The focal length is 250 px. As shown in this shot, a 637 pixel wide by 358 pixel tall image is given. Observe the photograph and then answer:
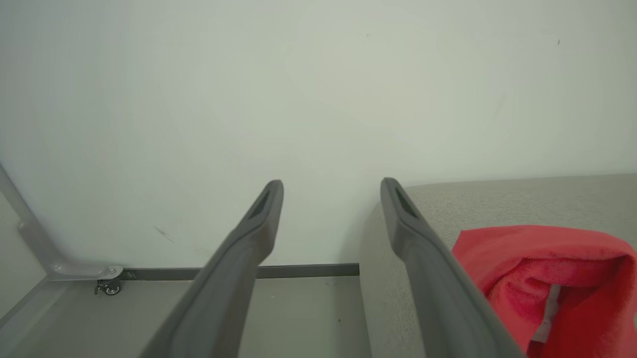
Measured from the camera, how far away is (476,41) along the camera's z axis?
0.392 metres

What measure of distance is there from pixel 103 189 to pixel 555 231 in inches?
30.08

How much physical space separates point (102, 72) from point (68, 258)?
567 mm

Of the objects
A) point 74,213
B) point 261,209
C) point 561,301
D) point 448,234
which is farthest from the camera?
point 74,213

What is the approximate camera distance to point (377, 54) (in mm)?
410

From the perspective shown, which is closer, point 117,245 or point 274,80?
point 274,80

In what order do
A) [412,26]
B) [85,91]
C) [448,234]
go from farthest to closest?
[85,91], [412,26], [448,234]

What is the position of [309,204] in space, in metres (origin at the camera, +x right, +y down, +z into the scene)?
(-0.016, 0.066, 0.568)

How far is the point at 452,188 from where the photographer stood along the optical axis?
0.441 meters

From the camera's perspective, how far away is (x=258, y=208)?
9.0 centimetres

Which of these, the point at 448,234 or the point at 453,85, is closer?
the point at 448,234

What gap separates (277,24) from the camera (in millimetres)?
393

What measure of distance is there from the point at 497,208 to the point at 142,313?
81.6cm

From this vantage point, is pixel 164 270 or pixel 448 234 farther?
pixel 164 270

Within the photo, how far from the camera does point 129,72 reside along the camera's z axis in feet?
1.425

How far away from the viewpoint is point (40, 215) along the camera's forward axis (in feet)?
1.964

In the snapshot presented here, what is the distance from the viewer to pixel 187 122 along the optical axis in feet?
1.569

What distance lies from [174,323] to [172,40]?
48.5cm

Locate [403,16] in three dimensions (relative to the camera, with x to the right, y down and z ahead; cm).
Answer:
(13.6, -24.8, 38.1)

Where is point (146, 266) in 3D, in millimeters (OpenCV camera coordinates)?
(-476, 257, 682)

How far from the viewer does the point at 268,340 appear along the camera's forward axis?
0.552 meters

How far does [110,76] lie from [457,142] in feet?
2.170

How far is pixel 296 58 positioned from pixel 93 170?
51.3 cm
